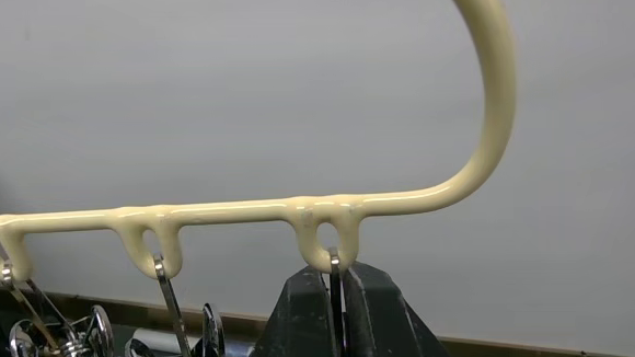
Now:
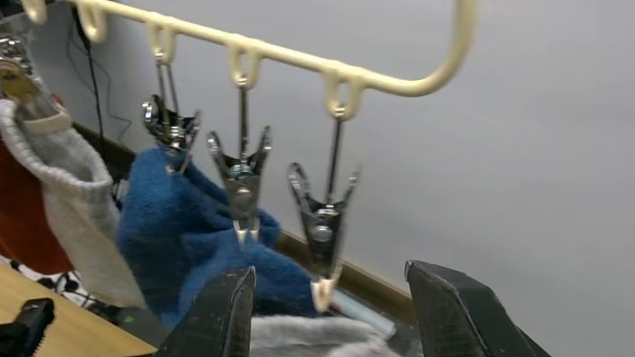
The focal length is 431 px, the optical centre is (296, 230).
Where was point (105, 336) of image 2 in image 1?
out of view
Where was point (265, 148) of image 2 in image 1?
[209, 333]
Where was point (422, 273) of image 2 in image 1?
on the gripper
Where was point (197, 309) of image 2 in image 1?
on the gripper
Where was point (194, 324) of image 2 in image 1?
on the gripper
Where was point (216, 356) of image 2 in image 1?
on the gripper
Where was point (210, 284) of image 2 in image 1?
on the gripper
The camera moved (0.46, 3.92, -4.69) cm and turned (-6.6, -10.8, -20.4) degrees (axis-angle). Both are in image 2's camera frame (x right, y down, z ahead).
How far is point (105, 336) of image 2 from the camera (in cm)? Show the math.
Same point in image 1: out of view, so can't triangulate
Depth ≈ 33.7 cm
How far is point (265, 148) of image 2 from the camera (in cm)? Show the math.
Same point in image 1: (209, 333)
Lens distortion: small
With the camera's turn undone = (209, 333) rotated by (6.6, 10.8, 20.4) degrees = (270, 260)
Shift in y = 260 − 148 = 112 px
Pixels from centre = 260 − 230 = 30 px
Depth = (focal length × move down − pixels from centre × move ahead) ÷ shift = (431 × 3.92 − 30 × (-4.69)) ÷ 112 = (1689.52 − (-140.7)) ÷ 112 = 1830.22 ÷ 112 = 16.3 cm
